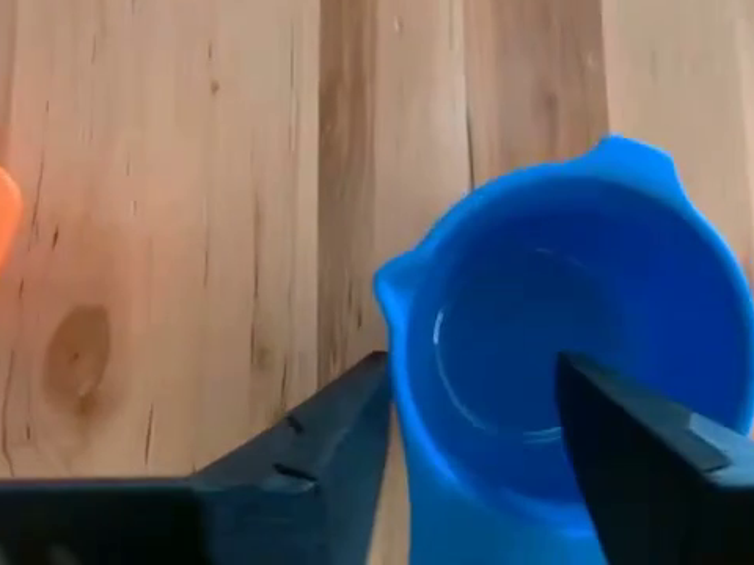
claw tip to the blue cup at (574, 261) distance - 48 mm
